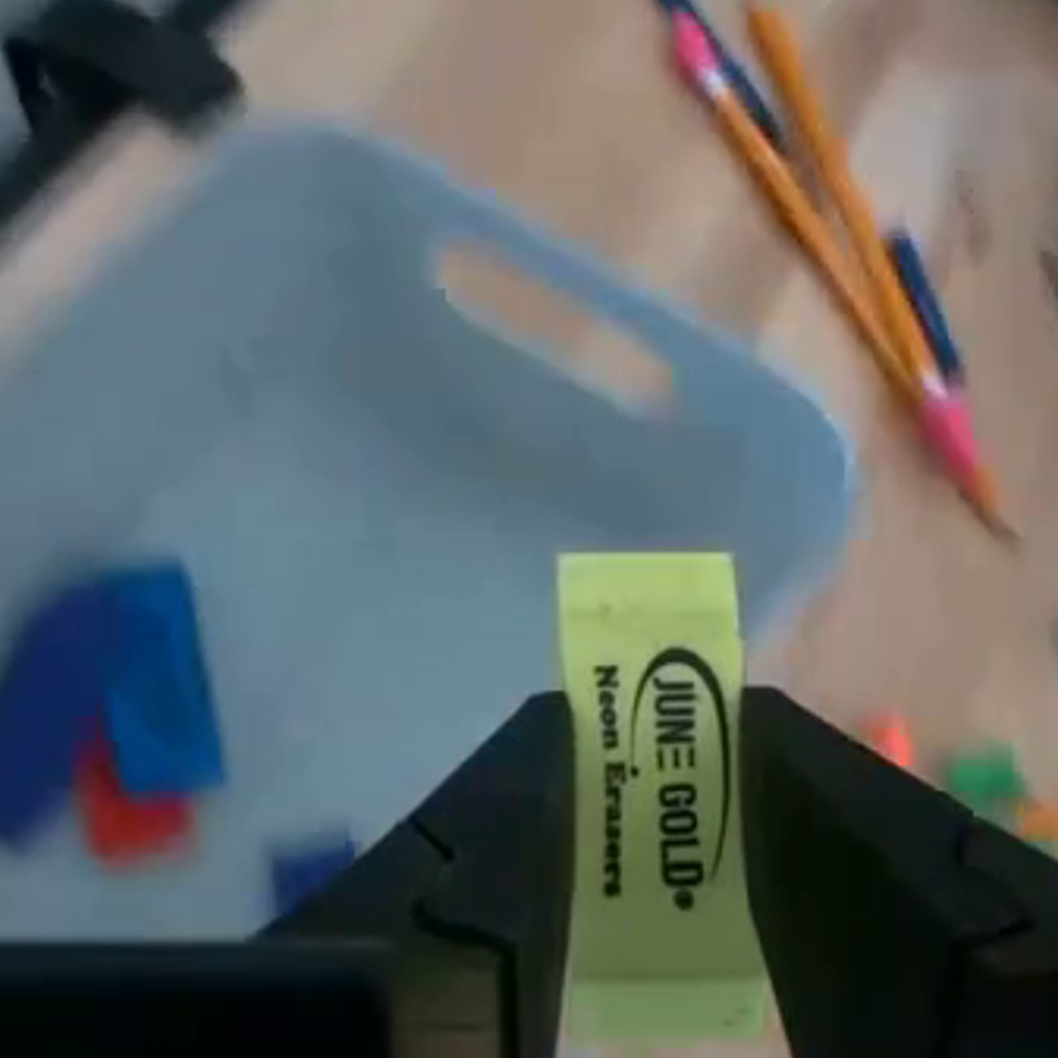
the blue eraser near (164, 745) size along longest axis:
4.8 centimeters.
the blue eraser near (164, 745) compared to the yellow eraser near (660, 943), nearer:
The yellow eraser.
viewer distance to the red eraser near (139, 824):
20.5 centimeters.
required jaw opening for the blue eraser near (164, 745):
1.9 centimeters.
